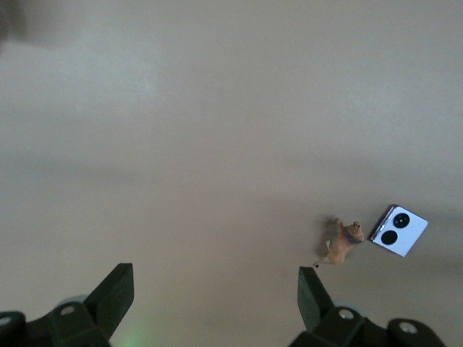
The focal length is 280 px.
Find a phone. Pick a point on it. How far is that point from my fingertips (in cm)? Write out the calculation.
Where the fingertips would meet: pixel (216, 282), depth: about 16.4 cm
Phone: pixel (399, 228), depth: about 53.8 cm
Forward = object depth - fingertip depth = 53.8 - 16.4 = 37.4 cm
Right of the fingertips: about 33.1 cm
Down from the fingertips: about 3.7 cm
Total distance = sqrt(forward^2 + right^2 + down^2) = sqrt(37.4^2 + 33.1^2 + 3.7^2) = 50.1 cm
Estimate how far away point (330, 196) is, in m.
0.54
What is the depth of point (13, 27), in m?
0.48
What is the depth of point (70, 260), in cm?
57.9
